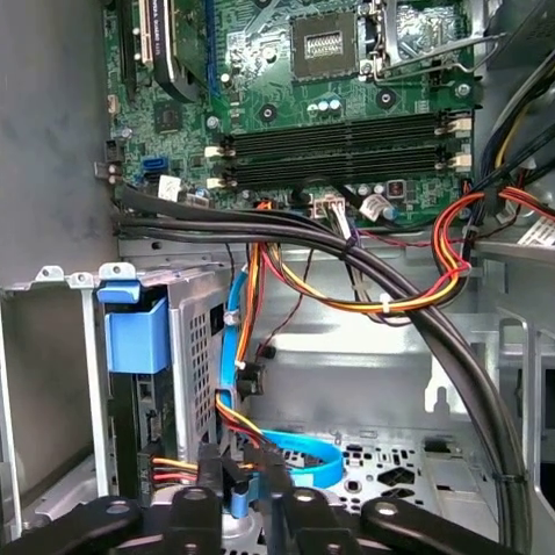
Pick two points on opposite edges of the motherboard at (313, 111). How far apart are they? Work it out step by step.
Physical size ≈ 24.0 cm
Endpoints: (109, 111), (471, 111)
Apparent size = 471 - 109 = 362 px
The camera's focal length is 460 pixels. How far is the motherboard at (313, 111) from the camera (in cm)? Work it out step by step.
Distance from the camera = focal length * physical size / apparent size = 460 * 24.0 / 362 = 30.5 cm
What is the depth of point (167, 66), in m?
0.255
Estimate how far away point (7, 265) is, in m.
0.247
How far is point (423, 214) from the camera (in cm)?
28.6
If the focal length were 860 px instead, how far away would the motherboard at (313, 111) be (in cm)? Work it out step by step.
Distance from the camera = focal length * physical size / apparent size = 860 * 24.0 / 362 = 57.0 cm
